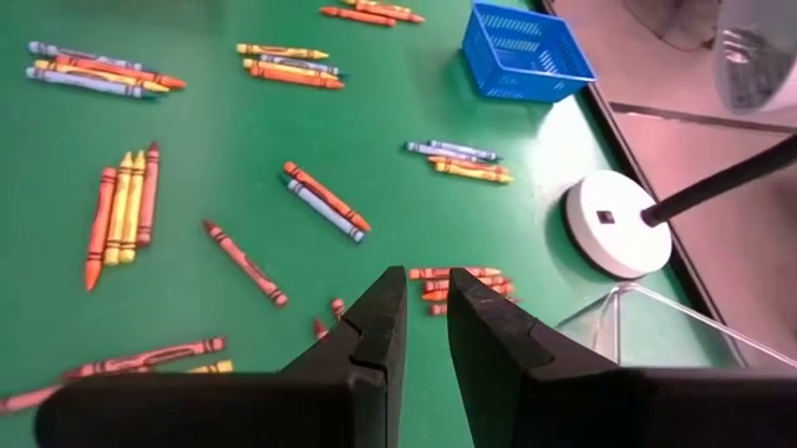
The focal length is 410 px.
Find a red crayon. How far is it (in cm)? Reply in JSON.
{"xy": [237, 254], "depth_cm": 30.3}
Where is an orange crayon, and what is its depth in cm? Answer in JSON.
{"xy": [167, 81], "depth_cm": 35.1}
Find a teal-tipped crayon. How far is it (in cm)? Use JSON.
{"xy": [51, 76], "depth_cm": 31.5}
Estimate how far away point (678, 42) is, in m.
2.965
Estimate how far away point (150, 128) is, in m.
0.331
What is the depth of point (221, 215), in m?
0.318
